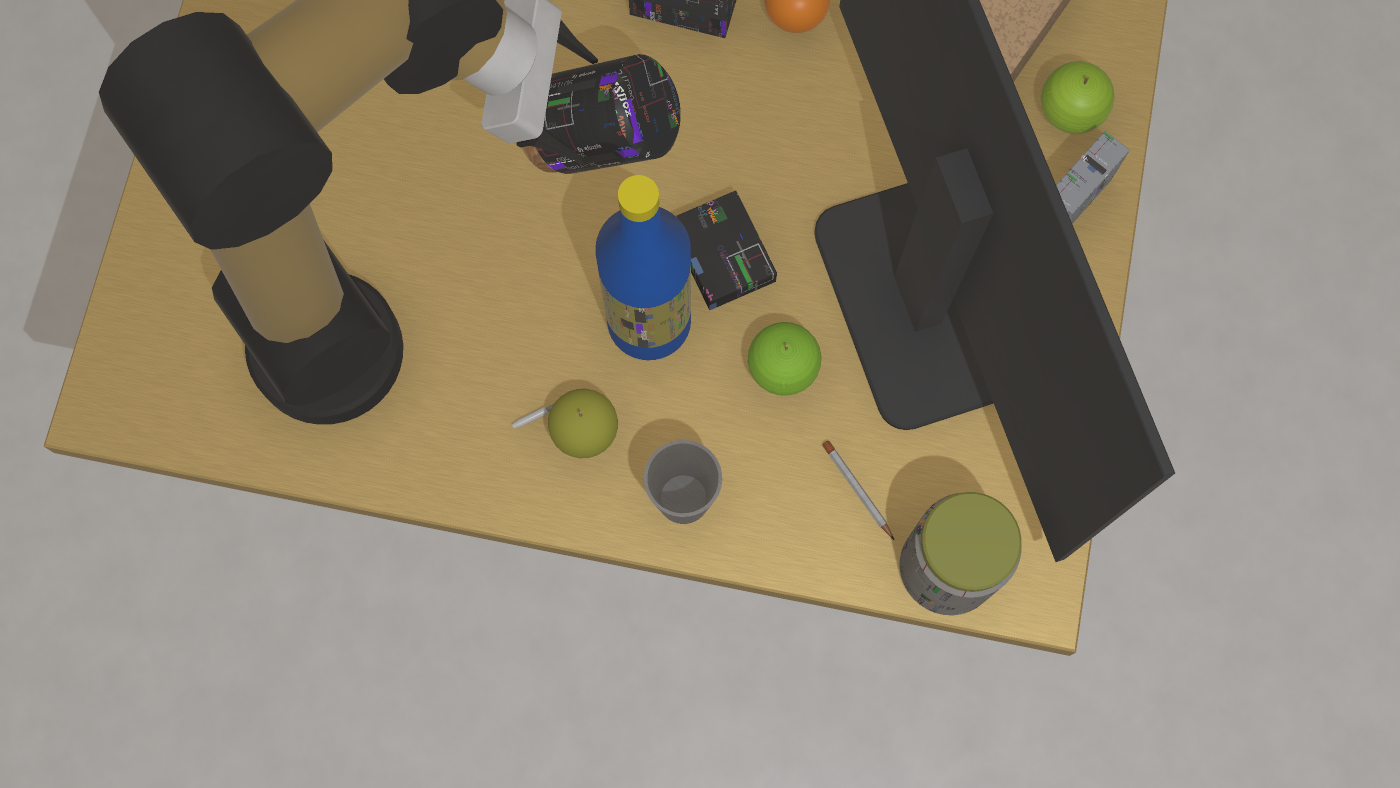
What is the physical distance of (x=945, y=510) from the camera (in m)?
1.328

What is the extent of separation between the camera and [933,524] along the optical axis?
4.347 ft

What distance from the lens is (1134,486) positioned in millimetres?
1121

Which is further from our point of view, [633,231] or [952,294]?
[952,294]

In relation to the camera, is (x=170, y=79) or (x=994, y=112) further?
(x=994, y=112)

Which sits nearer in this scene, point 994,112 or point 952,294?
point 994,112

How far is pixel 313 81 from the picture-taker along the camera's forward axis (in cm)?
109.8

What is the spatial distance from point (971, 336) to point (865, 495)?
0.551ft

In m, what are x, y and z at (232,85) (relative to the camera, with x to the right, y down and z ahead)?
(-0.289, -0.191, 1.033)

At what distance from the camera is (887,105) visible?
1.449 meters

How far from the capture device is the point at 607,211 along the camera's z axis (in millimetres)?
1535

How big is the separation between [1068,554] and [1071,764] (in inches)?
33.36

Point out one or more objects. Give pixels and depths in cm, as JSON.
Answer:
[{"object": "pencil", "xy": [857, 487], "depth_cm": 146.1}, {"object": "jar", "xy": [609, 115], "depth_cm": 136.0}]

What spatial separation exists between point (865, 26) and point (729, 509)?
0.435m

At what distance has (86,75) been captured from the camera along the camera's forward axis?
92.44 inches

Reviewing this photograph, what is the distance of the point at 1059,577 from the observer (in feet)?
4.750

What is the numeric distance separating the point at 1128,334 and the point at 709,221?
3.094 ft

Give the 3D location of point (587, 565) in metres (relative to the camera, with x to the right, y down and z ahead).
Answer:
(-0.146, 0.223, 2.168)
